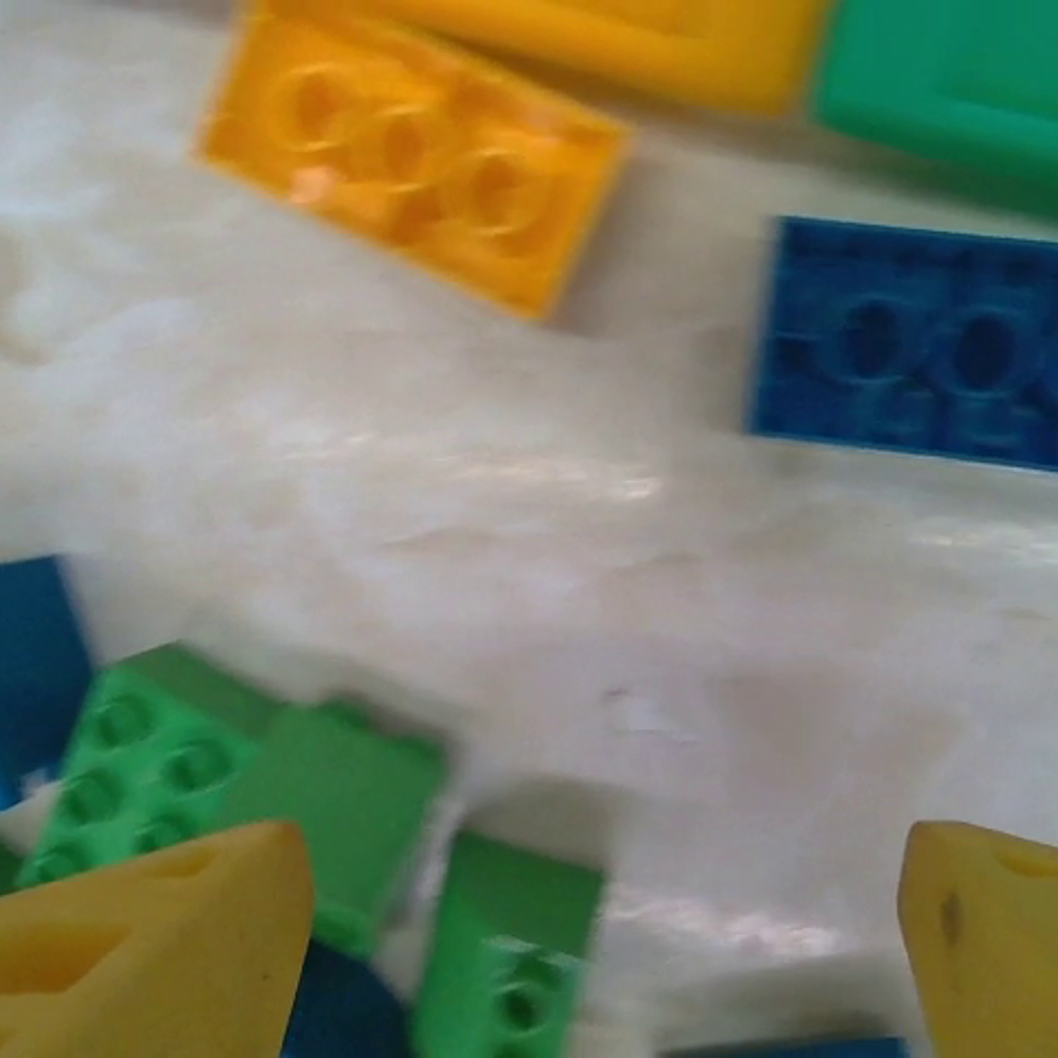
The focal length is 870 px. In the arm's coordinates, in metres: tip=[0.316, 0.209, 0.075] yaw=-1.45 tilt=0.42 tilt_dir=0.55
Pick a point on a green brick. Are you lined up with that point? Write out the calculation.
Green brick: pixel (499, 997)
Where the gripper would land: (668, 706)
Offset right in the picture: about -0.024 m
Offset up in the picture: about -0.039 m
Picture right, in the arm's axes = (cos(yaw), sin(yaw)) = (cos(-1.45), sin(-1.45)) = (0.121, -0.993)
Picture up, in the arm's axes = (-sin(yaw), cos(yaw)) = (0.993, 0.121)
Move = offset right * picture right + offset up * picture up = -0.024 * (0.121, -0.993) + (-0.039) * (0.993, 0.121) = (-0.042, 0.019) m
New position = tip + move = (0.316, 0.209) + (-0.042, 0.019) = (0.274, 0.228) m
Distance to move = sqrt((-0.042)^2 + 0.019^2) = 0.046 m
Lined up (within 0.02 m)? 0.046 >= 0.02, so no
